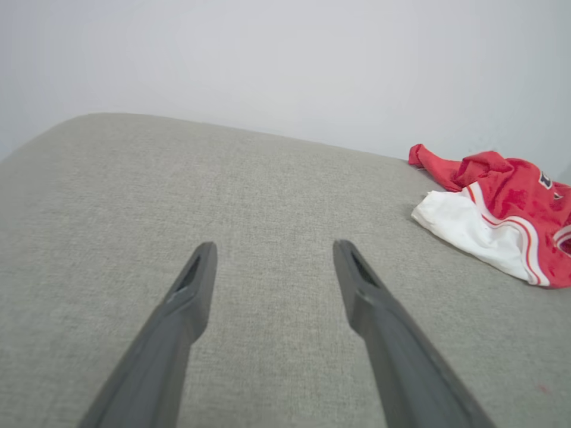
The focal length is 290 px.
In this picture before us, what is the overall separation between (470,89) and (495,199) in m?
0.328

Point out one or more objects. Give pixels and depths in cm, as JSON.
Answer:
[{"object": "garment", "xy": [528, 208], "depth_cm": 31.8}]

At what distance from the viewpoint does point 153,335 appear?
6.8 cm

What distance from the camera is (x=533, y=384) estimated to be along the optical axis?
0.207 meters

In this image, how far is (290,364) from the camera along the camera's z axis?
18.7cm

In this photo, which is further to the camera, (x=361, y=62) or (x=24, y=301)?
(x=361, y=62)

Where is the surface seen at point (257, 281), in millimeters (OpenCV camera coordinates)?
(-22, 51, 223)

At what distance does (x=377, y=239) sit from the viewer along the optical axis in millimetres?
281

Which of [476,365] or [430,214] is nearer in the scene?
[476,365]

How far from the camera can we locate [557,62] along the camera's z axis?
0.534 m

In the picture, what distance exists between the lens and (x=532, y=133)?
62.0 centimetres

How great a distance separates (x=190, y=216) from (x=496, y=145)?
67.0 centimetres

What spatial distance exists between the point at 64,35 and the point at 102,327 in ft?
1.719

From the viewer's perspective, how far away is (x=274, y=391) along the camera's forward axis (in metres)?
0.176

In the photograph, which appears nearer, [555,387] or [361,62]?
[555,387]

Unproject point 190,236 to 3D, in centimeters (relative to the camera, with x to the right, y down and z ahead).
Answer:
(-8.0, 1.9, 24.5)

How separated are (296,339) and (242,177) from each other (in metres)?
0.185

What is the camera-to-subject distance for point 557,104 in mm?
587
